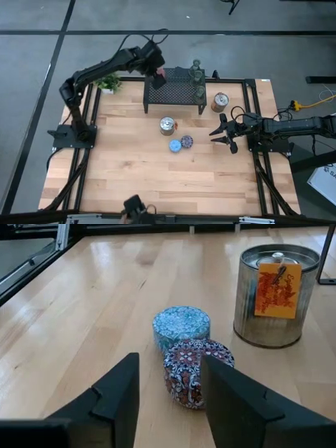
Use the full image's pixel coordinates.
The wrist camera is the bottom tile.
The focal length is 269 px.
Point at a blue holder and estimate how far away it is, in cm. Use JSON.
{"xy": [182, 328], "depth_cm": 27.6}
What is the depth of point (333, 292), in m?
0.373
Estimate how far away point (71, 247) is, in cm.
67.0
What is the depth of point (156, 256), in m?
0.555
